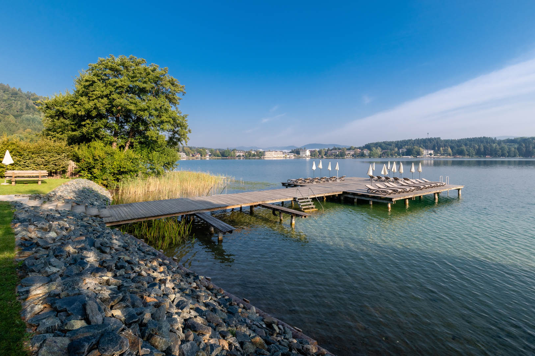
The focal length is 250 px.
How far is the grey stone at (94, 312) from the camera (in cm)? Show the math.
Edges: (87, 300), (98, 324)
Real span ~ 30.6 cm
Span in the image = sqrt((98 - 87)**2 + (324 - 300)**2) = 26 px
Distance from the camera = focal length * real span / span in the image = 250 * 30.6 / 26 = 294.2 cm
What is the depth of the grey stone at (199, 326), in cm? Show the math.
Edges: (186, 322), (210, 332)
Real span ~ 37.7 cm
Span in the image = sqrt((210 - 186)**2 + (332 - 322)**2) = 26 px
Distance from the camera = focal length * real span / span in the image = 250 * 37.7 / 26 = 362.5 cm
